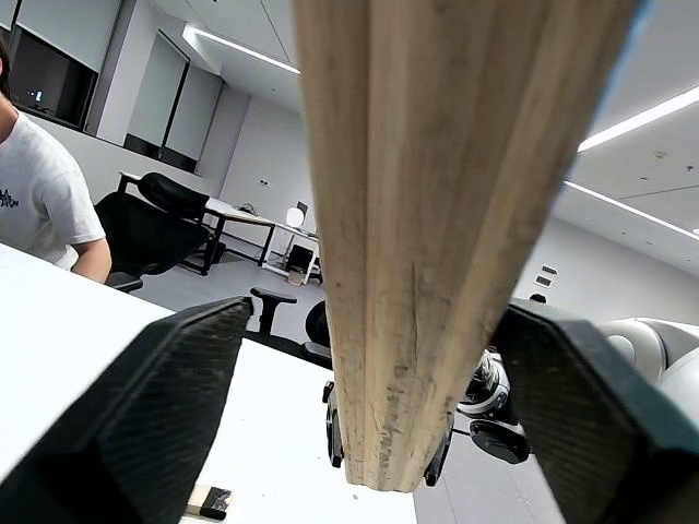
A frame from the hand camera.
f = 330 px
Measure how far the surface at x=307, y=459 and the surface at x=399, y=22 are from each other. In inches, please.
Taking depth into account, the surface at x=307, y=459 and the surface at x=399, y=22 are 18.7 in apart.
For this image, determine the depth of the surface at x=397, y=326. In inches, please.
Looking through the camera, the surface at x=397, y=326 is about 2.8 in away.
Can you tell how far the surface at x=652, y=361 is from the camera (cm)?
From the viewpoint of this photo, the surface at x=652, y=361 is 26.5 cm away.
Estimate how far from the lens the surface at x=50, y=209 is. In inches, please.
In camera coordinates, the surface at x=50, y=209 has a depth of 32.9 in.
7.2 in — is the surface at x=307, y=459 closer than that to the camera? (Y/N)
N
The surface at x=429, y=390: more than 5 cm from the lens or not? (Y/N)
Y
